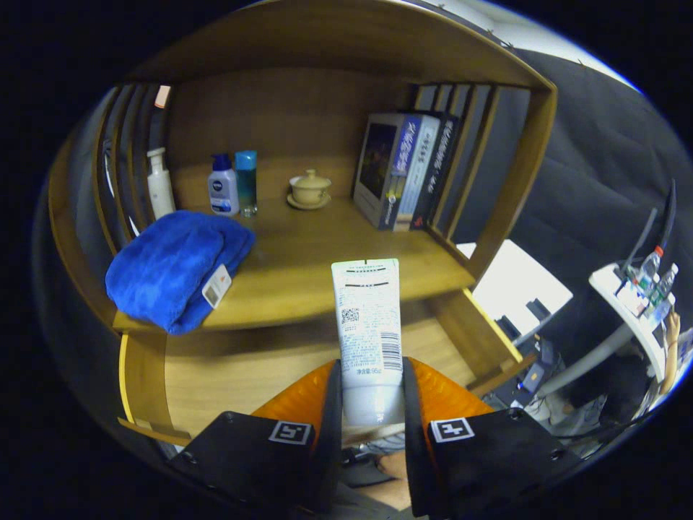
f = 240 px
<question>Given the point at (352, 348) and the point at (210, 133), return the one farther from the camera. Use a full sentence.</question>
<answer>Comparing how far the point at (352, 348) and the point at (210, 133) are from the camera, the farther is the point at (210, 133).</answer>
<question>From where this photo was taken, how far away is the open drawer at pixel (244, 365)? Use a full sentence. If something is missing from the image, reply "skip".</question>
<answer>The camera sees the open drawer at pixel (244, 365) at a depth of 330 millimetres.</answer>
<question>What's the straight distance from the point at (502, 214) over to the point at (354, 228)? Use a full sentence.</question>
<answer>A string stretched from the point at (502, 214) to the point at (354, 228) would measure 271 millimetres.</answer>
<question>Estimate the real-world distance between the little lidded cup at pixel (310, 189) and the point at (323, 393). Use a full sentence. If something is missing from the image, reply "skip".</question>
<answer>The actual distance between the little lidded cup at pixel (310, 189) and the point at (323, 393) is close to 435 millimetres.</answer>
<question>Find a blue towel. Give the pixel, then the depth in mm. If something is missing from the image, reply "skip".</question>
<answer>(175, 267), 220 millimetres</answer>
